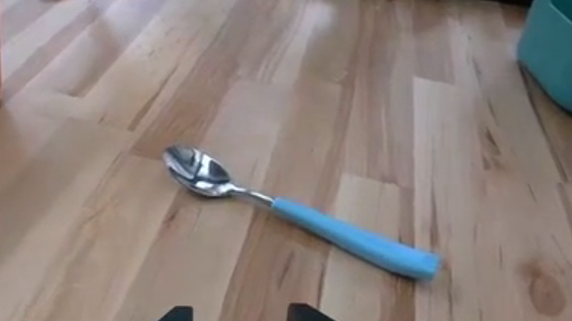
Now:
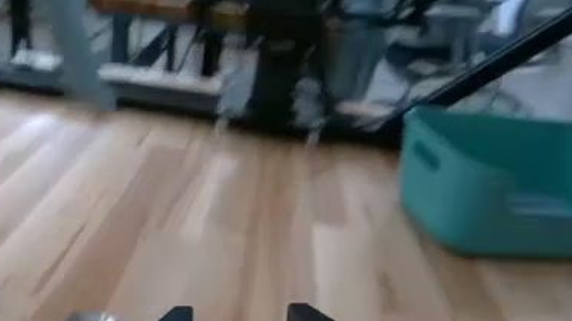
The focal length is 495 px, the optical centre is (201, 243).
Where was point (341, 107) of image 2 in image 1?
out of view
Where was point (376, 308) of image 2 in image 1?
[477, 165]
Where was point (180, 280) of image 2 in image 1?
[272, 125]
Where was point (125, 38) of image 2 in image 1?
out of view
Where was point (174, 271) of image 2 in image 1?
[266, 116]
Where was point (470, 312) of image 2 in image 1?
out of view
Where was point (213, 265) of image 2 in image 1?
[307, 113]
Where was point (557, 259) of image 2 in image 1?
out of view
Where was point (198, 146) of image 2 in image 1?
out of view
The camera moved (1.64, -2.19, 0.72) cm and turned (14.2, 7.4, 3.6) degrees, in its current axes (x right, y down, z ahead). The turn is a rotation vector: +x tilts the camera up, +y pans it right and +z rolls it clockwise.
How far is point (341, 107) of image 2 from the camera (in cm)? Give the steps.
Match in image 1: out of view, so can't triangulate
Depth: about 62.1 cm
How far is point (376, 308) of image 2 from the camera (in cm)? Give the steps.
Match in image 1: (477, 165)
Lens distortion: small
With the camera's turn undone = (477, 165) rotated by (-14.2, -7.4, -3.6) degrees = (394, 275)
Shift in y = 275 - 308 = -33 px
Pixels from centre = 275 - 243 = 32 px
Depth = (focal length * move down - pixels from centre * move ahead) / shift = (495 * (-2.19) - 32 * 0.72) / (-33) = (-1084.05 - 23.04) / (-33) = -1107.09 / (-33) = 33.5 cm
